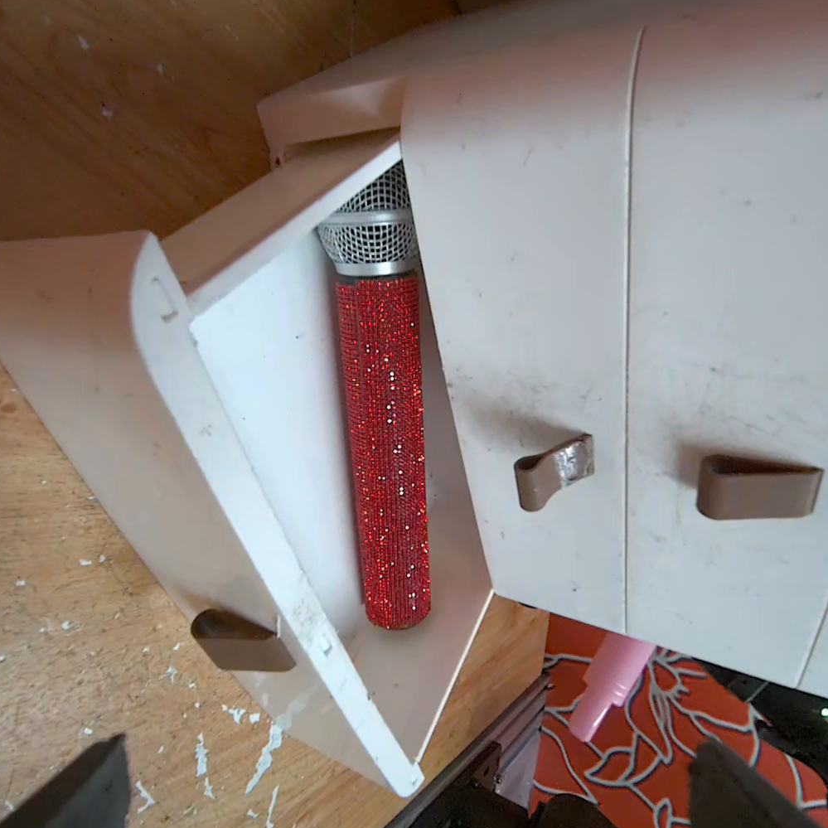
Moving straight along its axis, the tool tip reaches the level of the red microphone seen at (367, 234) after 181mm.
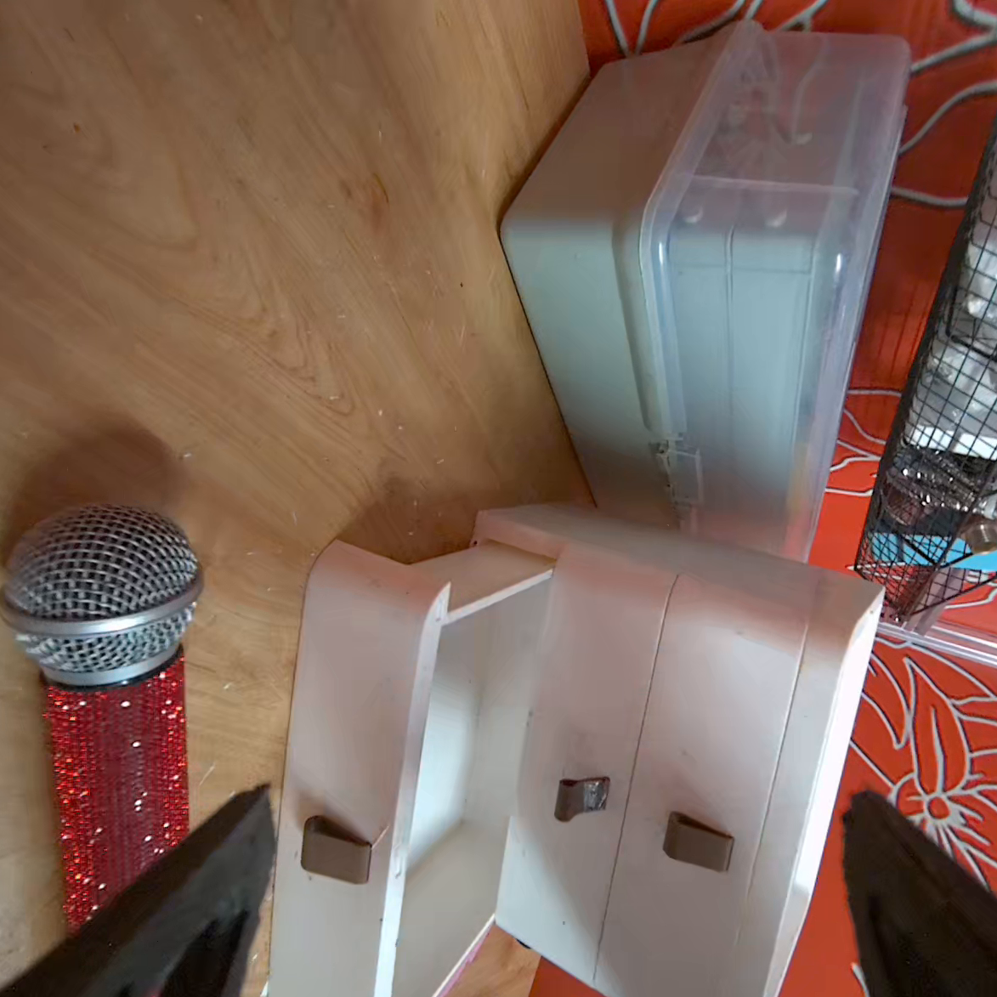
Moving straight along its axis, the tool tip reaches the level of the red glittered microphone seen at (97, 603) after 80mm.
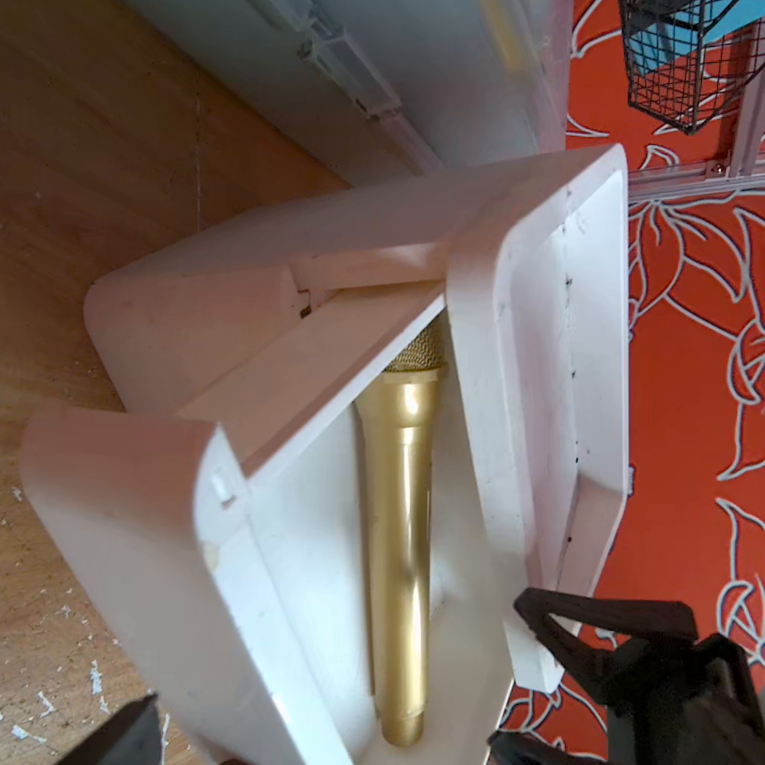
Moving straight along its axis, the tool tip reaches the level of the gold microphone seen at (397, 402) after 163mm.
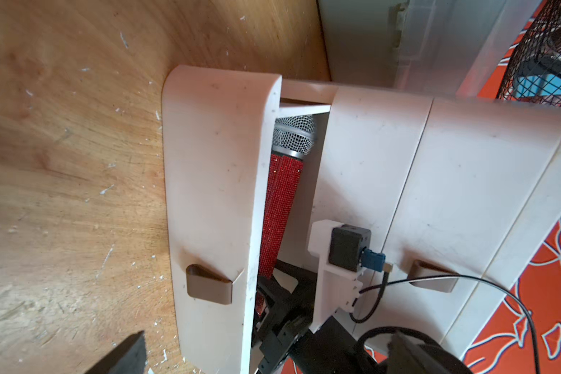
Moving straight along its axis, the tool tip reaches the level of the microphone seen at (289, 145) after 187mm.
